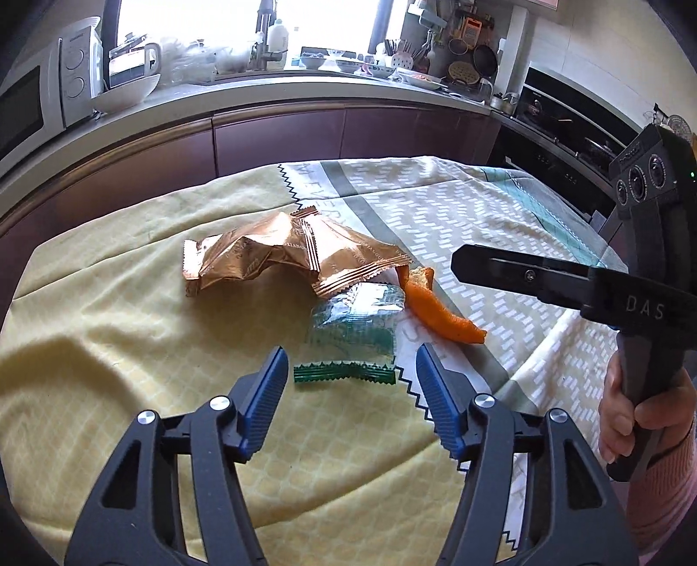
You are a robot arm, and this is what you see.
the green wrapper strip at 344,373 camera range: 144 mm.
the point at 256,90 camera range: 403 mm.
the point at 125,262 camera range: 171 mm.
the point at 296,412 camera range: 130 mm.
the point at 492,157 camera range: 1244 mm.
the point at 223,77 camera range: 641 mm.
